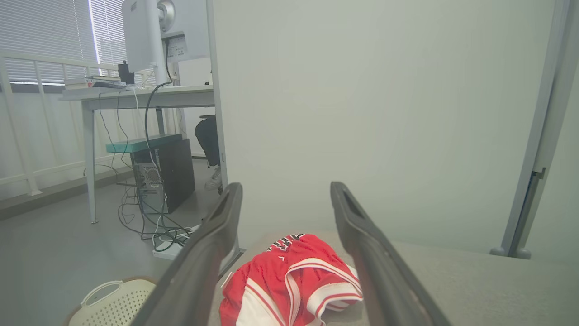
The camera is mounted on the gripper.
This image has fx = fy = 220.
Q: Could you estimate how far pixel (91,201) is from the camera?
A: 1.425m.
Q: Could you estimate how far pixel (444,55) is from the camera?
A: 0.596m.
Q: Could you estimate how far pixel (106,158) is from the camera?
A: 1.983m.
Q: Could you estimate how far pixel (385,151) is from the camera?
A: 0.707m.
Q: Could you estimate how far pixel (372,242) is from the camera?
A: 0.072m.
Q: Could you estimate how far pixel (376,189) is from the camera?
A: 0.744m.
